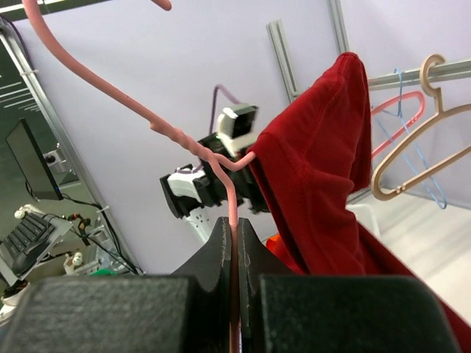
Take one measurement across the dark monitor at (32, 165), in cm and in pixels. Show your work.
Real size ~ 19.5 cm
Edge pixels: (14, 128), (49, 199)
Apparent size = sqrt((49 - 14)**2 + (199 - 128)**2) = 79 px
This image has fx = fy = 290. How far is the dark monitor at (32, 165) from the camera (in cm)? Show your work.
Depth = focal length * real size / apparent size = 290 * 19.5 / 79 = 71.6 cm
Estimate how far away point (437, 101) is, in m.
0.562
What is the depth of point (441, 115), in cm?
57.2
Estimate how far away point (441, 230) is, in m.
0.859
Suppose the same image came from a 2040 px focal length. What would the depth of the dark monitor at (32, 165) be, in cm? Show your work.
Depth = focal length * real size / apparent size = 2040 * 19.5 / 79 = 503.5 cm
